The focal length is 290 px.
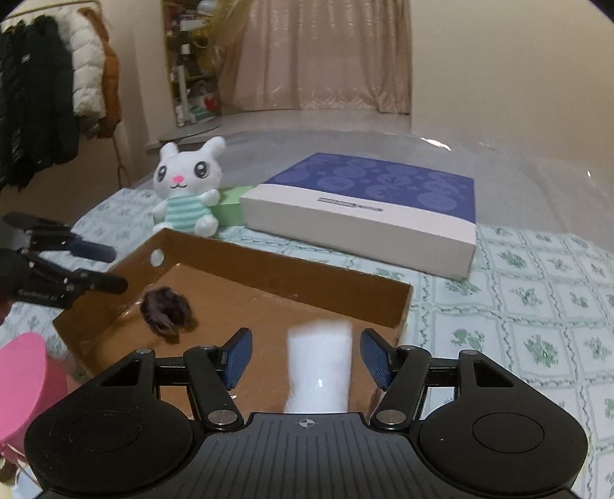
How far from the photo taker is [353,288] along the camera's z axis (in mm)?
278

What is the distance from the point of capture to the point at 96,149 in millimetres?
1136

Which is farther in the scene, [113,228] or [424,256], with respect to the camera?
[113,228]

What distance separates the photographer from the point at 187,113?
4.710 ft

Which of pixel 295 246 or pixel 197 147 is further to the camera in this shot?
pixel 197 147

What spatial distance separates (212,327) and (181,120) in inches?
69.48

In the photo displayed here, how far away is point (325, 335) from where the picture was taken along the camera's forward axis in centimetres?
25.9

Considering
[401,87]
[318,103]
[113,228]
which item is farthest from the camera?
[318,103]

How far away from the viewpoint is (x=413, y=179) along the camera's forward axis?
0.467 m

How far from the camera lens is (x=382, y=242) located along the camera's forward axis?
1.188 ft

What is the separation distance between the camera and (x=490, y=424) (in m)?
0.051

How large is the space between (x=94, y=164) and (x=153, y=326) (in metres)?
1.445

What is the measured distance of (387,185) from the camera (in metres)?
0.448

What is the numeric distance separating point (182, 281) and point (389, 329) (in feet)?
0.912

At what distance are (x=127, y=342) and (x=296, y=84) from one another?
192.0 cm

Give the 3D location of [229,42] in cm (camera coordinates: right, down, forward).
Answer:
(-45.3, -130.3, 126.4)

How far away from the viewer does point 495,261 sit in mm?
356

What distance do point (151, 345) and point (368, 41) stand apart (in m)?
1.910

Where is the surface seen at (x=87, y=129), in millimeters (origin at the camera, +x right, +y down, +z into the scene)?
(-869, -534, 793)

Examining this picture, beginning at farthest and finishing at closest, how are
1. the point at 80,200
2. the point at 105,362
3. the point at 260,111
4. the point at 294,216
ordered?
1. the point at 260,111
2. the point at 80,200
3. the point at 294,216
4. the point at 105,362

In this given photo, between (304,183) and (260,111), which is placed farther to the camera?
(260,111)

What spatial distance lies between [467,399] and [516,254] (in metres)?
0.419

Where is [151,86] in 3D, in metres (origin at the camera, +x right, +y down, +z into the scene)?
(-0.935, -1.071, 1.297)
